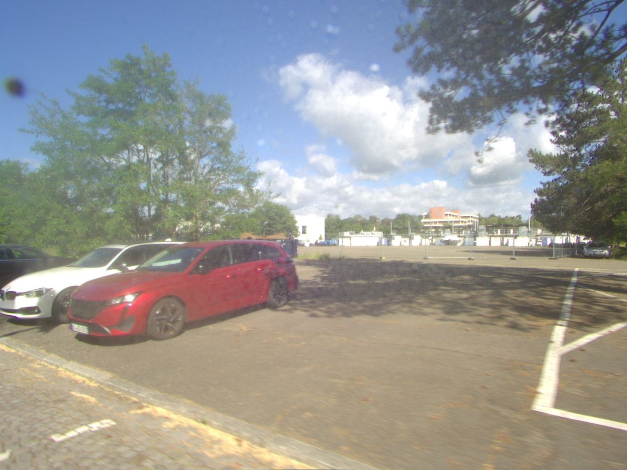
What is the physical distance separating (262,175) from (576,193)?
3279 cm

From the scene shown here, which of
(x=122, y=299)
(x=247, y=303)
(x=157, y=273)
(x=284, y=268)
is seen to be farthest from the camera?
(x=284, y=268)

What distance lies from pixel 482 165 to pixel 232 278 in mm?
6529

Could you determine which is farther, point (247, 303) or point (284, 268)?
point (284, 268)

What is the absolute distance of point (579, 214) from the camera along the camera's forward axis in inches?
1535

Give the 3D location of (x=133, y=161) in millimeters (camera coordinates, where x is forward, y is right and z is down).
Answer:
(19136, -9009, -3546)

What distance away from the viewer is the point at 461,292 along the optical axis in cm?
969

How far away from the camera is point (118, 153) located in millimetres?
16308

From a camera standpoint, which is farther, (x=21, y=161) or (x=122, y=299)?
(x=21, y=161)

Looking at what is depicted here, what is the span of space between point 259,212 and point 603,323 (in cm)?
1648

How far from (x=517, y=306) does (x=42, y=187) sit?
59.7 ft

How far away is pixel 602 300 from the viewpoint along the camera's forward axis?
829 cm

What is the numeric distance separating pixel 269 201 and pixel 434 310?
13.9 meters

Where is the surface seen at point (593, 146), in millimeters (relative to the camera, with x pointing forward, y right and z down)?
(41133, 29386, -8907)

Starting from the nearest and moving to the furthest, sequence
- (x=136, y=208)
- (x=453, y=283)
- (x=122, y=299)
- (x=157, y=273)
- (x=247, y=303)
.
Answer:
(x=122, y=299) < (x=157, y=273) < (x=247, y=303) < (x=453, y=283) < (x=136, y=208)

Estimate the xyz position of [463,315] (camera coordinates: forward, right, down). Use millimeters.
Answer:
(7179, 2786, 1449)

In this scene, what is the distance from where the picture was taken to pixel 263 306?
834cm

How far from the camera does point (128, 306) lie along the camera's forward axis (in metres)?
5.45

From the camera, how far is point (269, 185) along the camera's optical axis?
2335 centimetres

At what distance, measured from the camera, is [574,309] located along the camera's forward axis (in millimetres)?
7489

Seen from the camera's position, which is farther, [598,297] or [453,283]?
[453,283]

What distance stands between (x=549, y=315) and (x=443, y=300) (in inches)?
82.8

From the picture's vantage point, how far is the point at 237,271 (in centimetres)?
710
